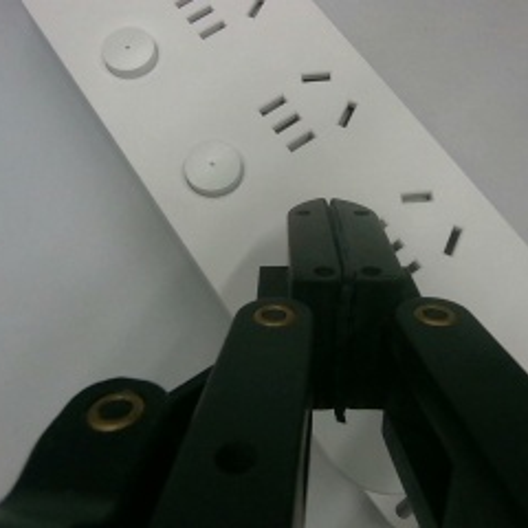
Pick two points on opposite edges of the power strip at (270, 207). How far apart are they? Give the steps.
Physical size ≈ 6.7 cm
Opposite edges: (202, 267), (396, 98)
Size in the image = √((396 - 202)² + (267 - 98)²) = 257 px
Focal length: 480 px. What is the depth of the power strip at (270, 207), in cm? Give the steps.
Distance = focal length · physical size / size in the image = 480 · 6.7 / 257 = 12.5 cm
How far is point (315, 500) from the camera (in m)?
0.124
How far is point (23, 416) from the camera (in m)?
0.130
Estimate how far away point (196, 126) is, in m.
0.122
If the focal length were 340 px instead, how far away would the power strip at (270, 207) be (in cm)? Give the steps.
Distance = focal length · physical size / size in the image = 340 · 6.7 / 257 = 8.9 cm
